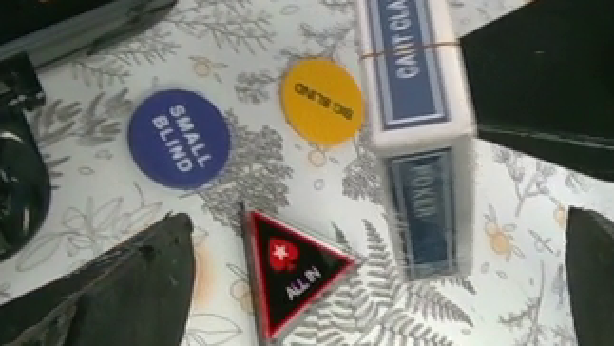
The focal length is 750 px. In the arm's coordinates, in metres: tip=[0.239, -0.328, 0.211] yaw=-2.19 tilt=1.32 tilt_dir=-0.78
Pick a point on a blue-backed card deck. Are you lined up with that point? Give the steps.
Blue-backed card deck: pixel (411, 65)
Where the gripper would land if it went straight down: (377, 237)
Error right in the picture ~ -0.009 m, ignoring height (the point only appears right of the landing spot because of the viewpoint)
Error up in the picture ~ 0.024 m
Picture right, in the arm's axes = (cos(yaw), sin(yaw)) = (cos(-2.19), sin(-2.19)) = (-0.580, -0.814)
Picture up, in the arm's axes = (-sin(yaw), cos(yaw)) = (0.814, -0.580)
Move = error right * picture right + error up * picture up = -0.009 * (-0.580, -0.814) + 0.024 * (0.814, -0.580) = (0.025, -0.007) m
Target = tip + move = (0.239, -0.328) + (0.025, -0.007) = (0.264, -0.335) m
Length of the move = sqrt(0.025**2 + (-0.007)**2) = 0.026 m
Lined up (within 0.02 m)? 0.026 >= 0.02, so no
